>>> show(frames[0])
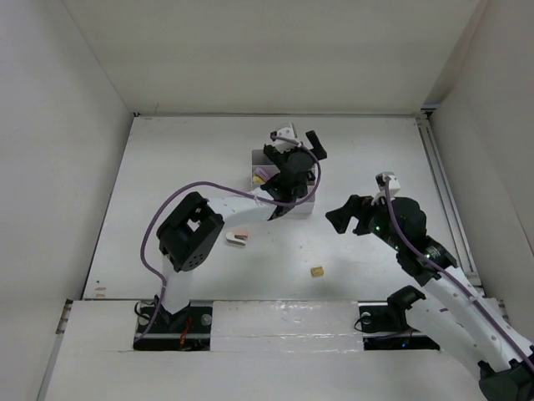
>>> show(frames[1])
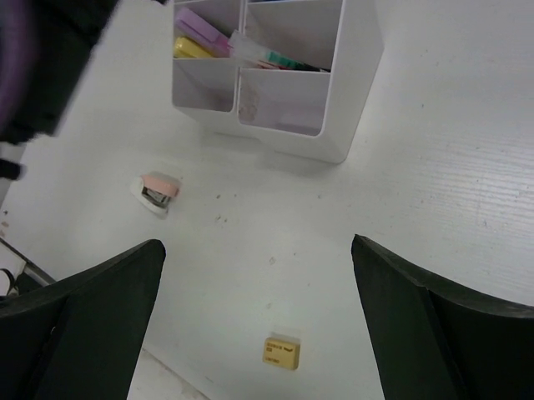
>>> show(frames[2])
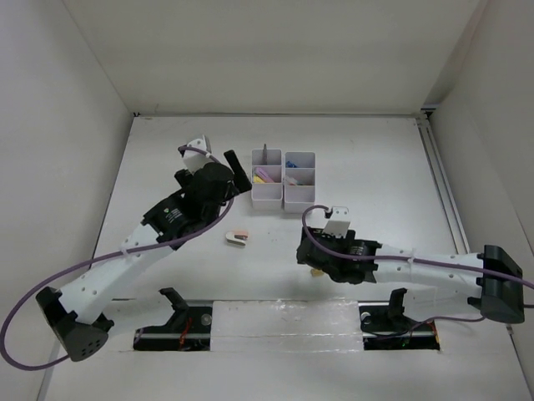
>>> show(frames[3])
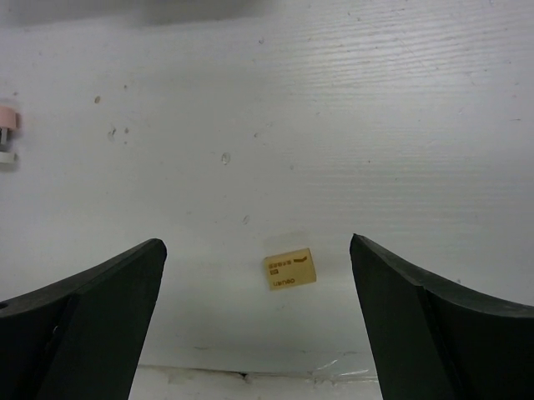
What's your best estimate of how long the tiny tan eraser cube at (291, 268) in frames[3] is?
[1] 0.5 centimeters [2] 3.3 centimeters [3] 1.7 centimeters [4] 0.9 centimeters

2

